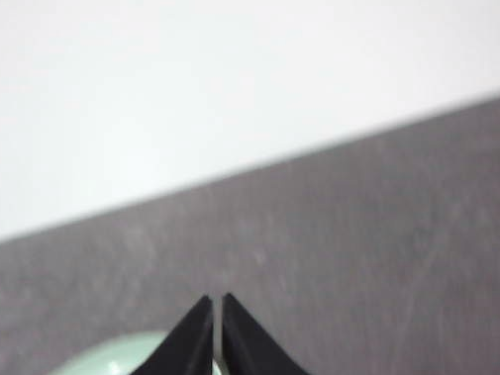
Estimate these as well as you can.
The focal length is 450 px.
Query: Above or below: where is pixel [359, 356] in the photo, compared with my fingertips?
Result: below
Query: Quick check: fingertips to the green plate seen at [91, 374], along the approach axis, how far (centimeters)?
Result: about 22.4 centimeters
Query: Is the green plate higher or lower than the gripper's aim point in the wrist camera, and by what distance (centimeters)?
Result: 22.5 centimeters down
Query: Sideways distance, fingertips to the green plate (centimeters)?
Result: 11.4 centimeters left
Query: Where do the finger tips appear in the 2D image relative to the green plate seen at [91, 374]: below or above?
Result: above
